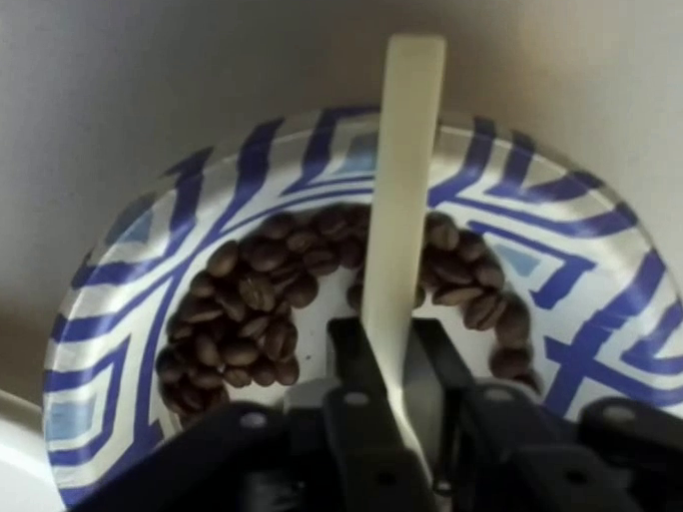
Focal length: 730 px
<question>Is it the white spoon at (410,131) or point (0,376) that's farther from the camera?</question>
<answer>point (0,376)</answer>
<question>Next: point (484,328) or the bowl at (616,212), which is closer to the camera?</question>
<answer>bowl at (616,212)</answer>
<question>From the camera, how far is point (525,335)? Measure in millimeters.</question>
<answer>196</answer>
<question>Estimate the distance from the camera to point (525,268). Measure in millimeters.</question>
<answer>183</answer>
<question>How far back from the lens is point (84,348)? Measure in millimeters.</question>
<answer>150</answer>
